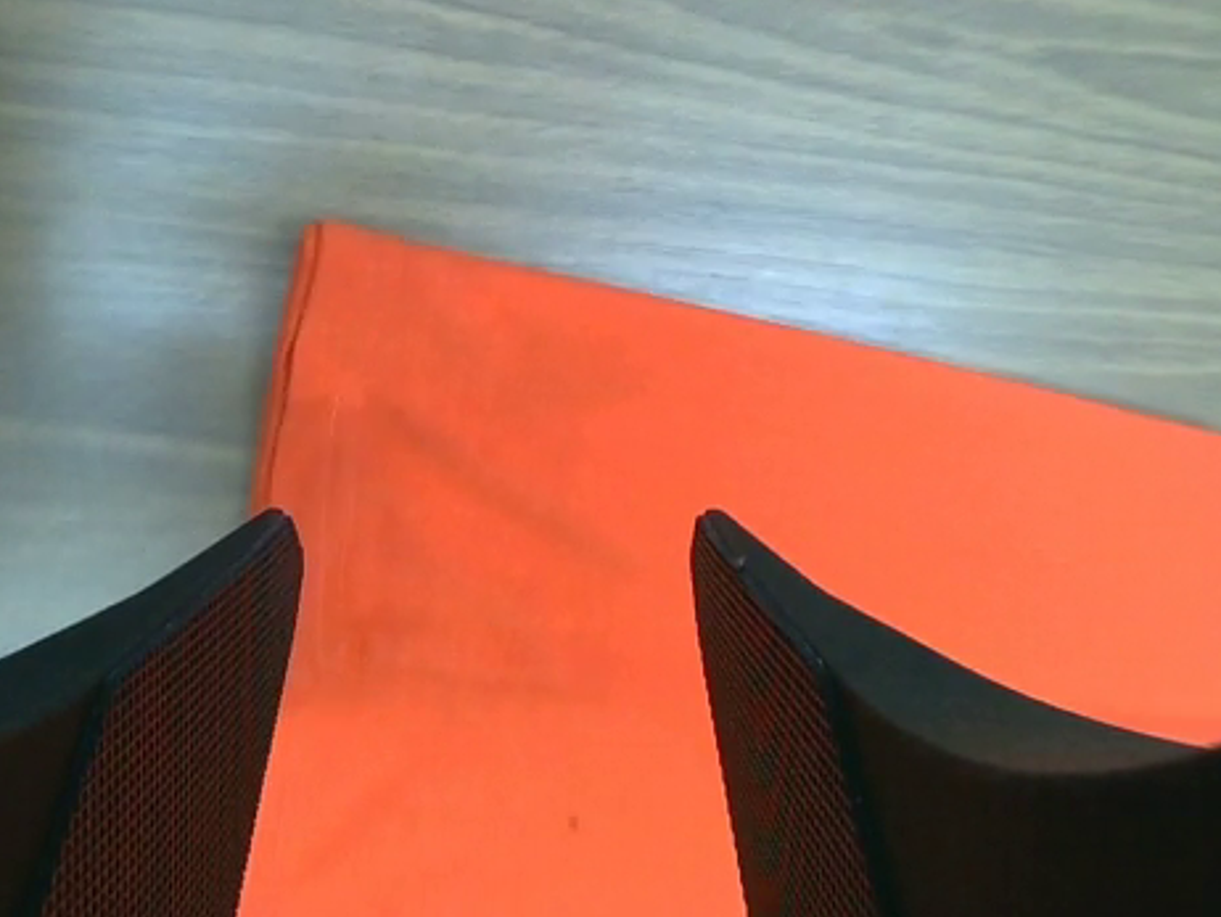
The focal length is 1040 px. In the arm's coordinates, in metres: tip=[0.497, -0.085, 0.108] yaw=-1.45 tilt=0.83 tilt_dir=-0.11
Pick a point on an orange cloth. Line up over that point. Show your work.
Orange cloth: pixel (492, 841)
Spot straight below the gripper: (413, 447)
Gap right in the picture ≈ 0.019 m
Gap up in the picture ≈ -0.099 m
Picture right, in the arm's axes = (cos(yaw), sin(yaw)) = (cos(-1.45), sin(-1.45)) = (0.121, -0.993)
Picture up, in the arm's axes = (-sin(yaw), cos(yaw)) = (0.993, 0.121)
Move = gap right * picture right + gap up * picture up = 0.019 * (0.121, -0.993) + (-0.099) * (0.993, 0.121) = (-0.096, -0.031) m
Goal = tip + move = (0.497, -0.085) + (-0.096, -0.031) = (0.401, -0.116) m
Length of the move = sqrt((-0.096)^2 + (-0.031)^2) = 0.101 m
Lined up before the move (within 0.02 m)? 0.101 >= 0.02, so no
